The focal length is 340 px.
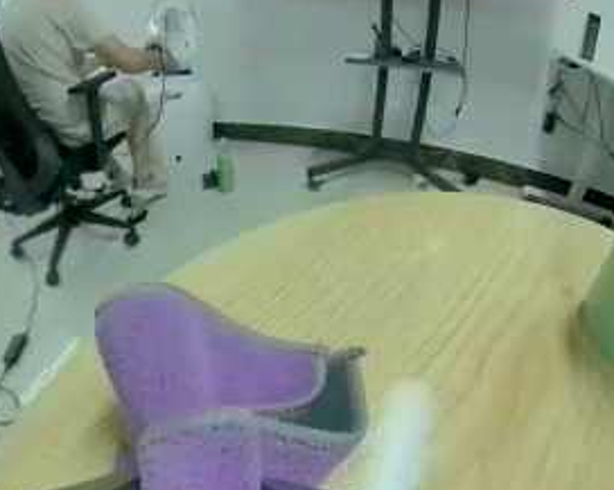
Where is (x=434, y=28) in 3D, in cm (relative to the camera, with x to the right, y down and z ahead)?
(92.1, -144.9, 228.0)

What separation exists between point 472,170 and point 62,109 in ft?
10.62

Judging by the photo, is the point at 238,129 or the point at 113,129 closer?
the point at 113,129

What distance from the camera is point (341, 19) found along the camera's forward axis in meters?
2.76

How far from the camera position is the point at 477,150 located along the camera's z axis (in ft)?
10.22

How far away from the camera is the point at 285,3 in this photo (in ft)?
9.08

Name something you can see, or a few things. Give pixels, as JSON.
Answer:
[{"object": "cloth", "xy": [190, 466]}]

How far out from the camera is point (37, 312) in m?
1.51

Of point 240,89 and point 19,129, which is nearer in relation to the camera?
point 19,129

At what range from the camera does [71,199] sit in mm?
1961

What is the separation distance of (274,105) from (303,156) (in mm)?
615

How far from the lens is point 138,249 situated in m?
2.03

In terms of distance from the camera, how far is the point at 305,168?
10.123 ft

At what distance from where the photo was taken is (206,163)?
10.110ft

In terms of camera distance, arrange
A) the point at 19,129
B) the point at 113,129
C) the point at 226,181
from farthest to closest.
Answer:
the point at 226,181 → the point at 113,129 → the point at 19,129

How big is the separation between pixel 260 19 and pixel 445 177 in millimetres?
2099

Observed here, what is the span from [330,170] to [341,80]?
92.6 cm

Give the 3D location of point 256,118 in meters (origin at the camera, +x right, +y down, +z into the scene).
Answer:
(-0.466, -1.300, 3.478)
